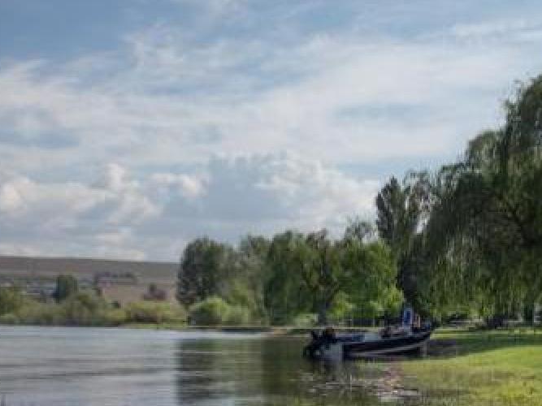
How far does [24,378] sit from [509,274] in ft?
77.2

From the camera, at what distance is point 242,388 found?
102 ft

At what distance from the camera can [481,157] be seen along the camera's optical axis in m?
51.4

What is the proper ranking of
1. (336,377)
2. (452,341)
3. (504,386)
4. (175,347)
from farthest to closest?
(175,347) → (452,341) → (336,377) → (504,386)

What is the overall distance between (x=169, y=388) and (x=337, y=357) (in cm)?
1980

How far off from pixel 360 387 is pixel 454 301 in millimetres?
21228

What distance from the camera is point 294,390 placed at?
1160 inches

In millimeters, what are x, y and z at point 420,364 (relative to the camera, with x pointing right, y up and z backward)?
(6166, -6691, -40439)

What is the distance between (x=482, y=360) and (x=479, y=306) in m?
13.0

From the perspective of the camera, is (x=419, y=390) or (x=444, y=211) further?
(x=444, y=211)

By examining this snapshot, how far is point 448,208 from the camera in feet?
164

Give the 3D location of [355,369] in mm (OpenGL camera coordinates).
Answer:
(3510, -6935, -40859)

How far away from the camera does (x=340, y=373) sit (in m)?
37.9

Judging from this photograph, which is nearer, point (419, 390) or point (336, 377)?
point (419, 390)

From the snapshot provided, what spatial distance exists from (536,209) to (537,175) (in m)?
1.97

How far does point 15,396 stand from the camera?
29523 mm

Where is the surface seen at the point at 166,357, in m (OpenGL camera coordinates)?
(-5.62, -8.39, -54.00)

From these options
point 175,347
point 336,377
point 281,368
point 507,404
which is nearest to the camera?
point 507,404

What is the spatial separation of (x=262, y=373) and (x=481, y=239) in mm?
15790

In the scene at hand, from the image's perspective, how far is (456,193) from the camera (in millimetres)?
50060

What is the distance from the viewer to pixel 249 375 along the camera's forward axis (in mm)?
37408

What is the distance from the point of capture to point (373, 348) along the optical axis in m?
51.7

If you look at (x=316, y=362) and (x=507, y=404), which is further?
(x=316, y=362)
